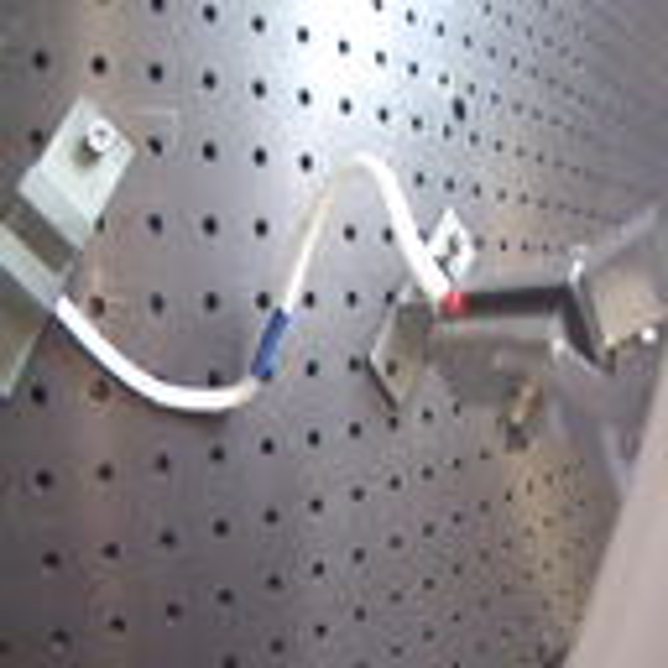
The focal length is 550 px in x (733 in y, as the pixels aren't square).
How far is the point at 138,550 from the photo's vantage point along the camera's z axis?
8.32 inches

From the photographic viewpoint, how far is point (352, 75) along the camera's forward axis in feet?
0.904

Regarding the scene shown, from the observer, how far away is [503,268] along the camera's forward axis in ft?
1.133

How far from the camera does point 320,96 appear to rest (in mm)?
264

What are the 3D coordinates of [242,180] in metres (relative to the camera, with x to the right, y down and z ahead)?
(-0.043, -0.053, 0.240)

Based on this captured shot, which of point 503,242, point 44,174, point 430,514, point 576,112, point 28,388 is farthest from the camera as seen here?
point 576,112

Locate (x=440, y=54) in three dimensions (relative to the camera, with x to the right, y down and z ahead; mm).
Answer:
(62, -130, 314)

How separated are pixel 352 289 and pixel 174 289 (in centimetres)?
9.2

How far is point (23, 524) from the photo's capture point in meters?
0.184

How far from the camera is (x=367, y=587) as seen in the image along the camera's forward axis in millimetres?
280

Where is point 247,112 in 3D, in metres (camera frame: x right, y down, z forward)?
(-0.042, -0.078, 0.241)

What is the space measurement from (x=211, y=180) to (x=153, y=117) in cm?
3.3

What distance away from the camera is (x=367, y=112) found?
28.1cm

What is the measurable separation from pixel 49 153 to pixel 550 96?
1.143 feet

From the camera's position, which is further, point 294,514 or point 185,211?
point 294,514

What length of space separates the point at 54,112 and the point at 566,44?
0.384m

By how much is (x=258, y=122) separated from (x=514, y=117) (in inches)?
7.78

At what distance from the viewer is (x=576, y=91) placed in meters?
0.409

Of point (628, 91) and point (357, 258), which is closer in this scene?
point (357, 258)

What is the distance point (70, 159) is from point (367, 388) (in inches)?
6.51

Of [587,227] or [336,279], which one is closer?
[336,279]

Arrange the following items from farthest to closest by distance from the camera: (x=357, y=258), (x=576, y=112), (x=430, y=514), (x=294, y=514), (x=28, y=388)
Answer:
(x=576, y=112) > (x=430, y=514) > (x=357, y=258) > (x=294, y=514) > (x=28, y=388)

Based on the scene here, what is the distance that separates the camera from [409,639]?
298 millimetres
